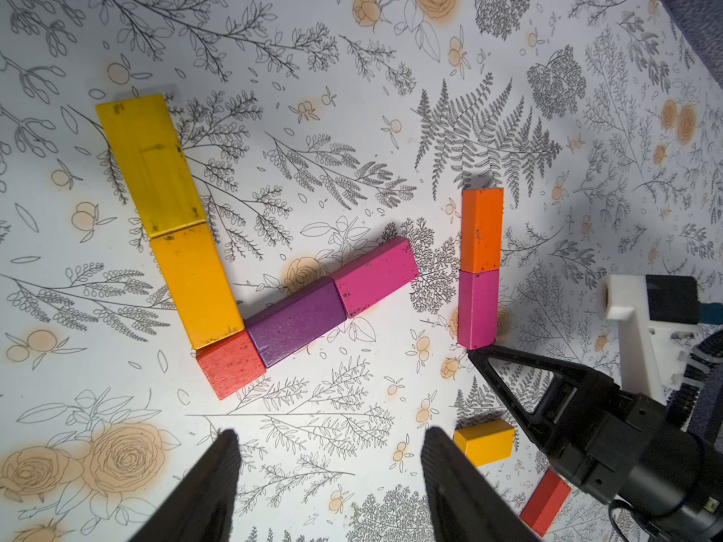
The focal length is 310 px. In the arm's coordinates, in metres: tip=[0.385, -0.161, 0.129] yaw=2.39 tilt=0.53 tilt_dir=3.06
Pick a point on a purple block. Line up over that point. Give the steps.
Purple block: pixel (285, 326)
Going straight down, the gripper lands at: (261, 337)
Offset right in the image ≈ 0.014 m
Offset up in the image ≈ 0.005 m
Image right, in the arm's axes = (cos(yaw), sin(yaw)) = (cos(2.39), sin(2.39)) = (-0.731, 0.683)
Image up, in the arm's axes = (-sin(yaw), cos(yaw)) = (-0.683, -0.731)
Move = offset right × image right + offset up × image up = 0.014 × (-0.731, 0.683) + 0.005 × (-0.683, -0.731) = (-0.014, 0.006) m
Target = tip + move = (0.385, -0.161) + (-0.014, 0.006) = (0.371, -0.155) m
Distance to move = √((-0.014)² + 0.006²) = 0.015 m
Lined up already (within 0.02 m)? 0.015 < 0.02, so yes
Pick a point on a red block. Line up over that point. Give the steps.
Red block: pixel (544, 505)
Going straight down, the gripper lands at: (261, 337)
Offset right in the image ≈ 0.297 m
Offset up in the image ≈ -0.224 m
Image right, in the arm's axes = (cos(yaw), sin(yaw)) = (cos(2.39), sin(2.39)) = (-0.731, 0.683)
Image up, in the arm's axes = (-sin(yaw), cos(yaw)) = (-0.683, -0.731)
Move = offset right × image right + offset up × image up = 0.297 × (-0.731, 0.683) + (-0.224) × (-0.683, -0.731) = (-0.064, 0.367) m
Target = tip + move = (0.385, -0.161) + (-0.064, 0.367) = (0.321, 0.206) m
Distance to move = √((-0.064)² + 0.367²) = 0.373 m
Lined up already (within 0.02 m)? 0.373 ≥ 0.02, so no
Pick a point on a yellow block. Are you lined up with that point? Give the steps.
Yellow block: pixel (185, 251)
Going straight down, the gripper lands at: (261, 337)
Offset right in the image ≈ -0.038 m
Offset up in the image ≈ 0.049 m
Image right, in the arm's axes = (cos(yaw), sin(yaw)) = (cos(2.39), sin(2.39)) = (-0.731, 0.683)
Image up, in the arm's axes = (-sin(yaw), cos(yaw)) = (-0.683, -0.731)
Move = offset right × image right + offset up × image up = -0.038 × (-0.731, 0.683) + 0.049 × (-0.683, -0.731) = (-0.006, -0.062) m
Target = tip + move = (0.385, -0.161) + (-0.006, -0.062) = (0.379, -0.223) m
Distance to move = √((-0.006)² + (-0.062)²) = 0.062 m
Lined up (within 0.02 m)? 0.062 ≥ 0.02, so no
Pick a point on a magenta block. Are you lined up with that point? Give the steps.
Magenta block: pixel (382, 269)
Going straight down, the gripper lands at: (261, 337)
Offset right in the image ≈ 0.081 m
Offset up in the image ≈ 0.033 m
Image right, in the arm's axes = (cos(yaw), sin(yaw)) = (cos(2.39), sin(2.39)) = (-0.731, 0.683)
Image up, in the arm's axes = (-sin(yaw), cos(yaw)) = (-0.683, -0.731)
Move = offset right × image right + offset up × image up = 0.081 × (-0.731, 0.683) + 0.033 × (-0.683, -0.731) = (-0.082, 0.031) m
Target = tip + move = (0.385, -0.161) + (-0.082, 0.031) = (0.303, -0.130) m
Distance to move = √((-0.082)² + 0.031²) = 0.088 m
Lined up (within 0.02 m)? 0.088 ≥ 0.02, so no
